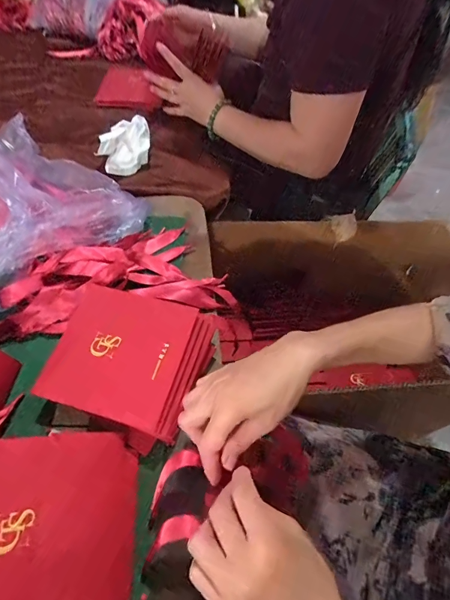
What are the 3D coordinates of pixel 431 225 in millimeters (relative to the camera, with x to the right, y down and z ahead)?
(414, -149, 682)

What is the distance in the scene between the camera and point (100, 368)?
1.203ft

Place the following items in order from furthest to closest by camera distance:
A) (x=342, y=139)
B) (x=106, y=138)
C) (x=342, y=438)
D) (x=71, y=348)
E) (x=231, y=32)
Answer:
(x=231, y=32) > (x=342, y=139) > (x=106, y=138) > (x=342, y=438) > (x=71, y=348)

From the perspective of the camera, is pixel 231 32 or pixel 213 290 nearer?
pixel 213 290

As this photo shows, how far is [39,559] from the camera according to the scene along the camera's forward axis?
0.881ft

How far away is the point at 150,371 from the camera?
36.3cm

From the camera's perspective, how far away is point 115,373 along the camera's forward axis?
363 mm

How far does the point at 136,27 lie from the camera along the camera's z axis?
0.899m

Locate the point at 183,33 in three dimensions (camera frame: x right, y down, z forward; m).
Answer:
(-0.088, -0.564, 0.719)

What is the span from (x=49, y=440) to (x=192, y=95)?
0.675 meters

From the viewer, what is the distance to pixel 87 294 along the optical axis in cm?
42.3

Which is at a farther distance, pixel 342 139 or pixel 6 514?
pixel 342 139

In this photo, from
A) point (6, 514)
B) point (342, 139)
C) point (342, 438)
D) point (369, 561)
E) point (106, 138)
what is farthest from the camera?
point (342, 139)

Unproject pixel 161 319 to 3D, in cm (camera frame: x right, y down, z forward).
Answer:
(-7.2, 2.2, 38.4)

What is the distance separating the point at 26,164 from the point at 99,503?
0.496 m

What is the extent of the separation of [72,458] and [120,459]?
4.6cm

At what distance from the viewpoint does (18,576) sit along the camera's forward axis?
0.257 m

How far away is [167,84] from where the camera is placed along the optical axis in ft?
2.261

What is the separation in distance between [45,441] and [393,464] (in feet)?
1.431

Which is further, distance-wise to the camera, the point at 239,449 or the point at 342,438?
the point at 342,438

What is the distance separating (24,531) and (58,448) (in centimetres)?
6.4

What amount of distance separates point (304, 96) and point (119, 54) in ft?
2.101

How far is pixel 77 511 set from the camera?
30.1cm
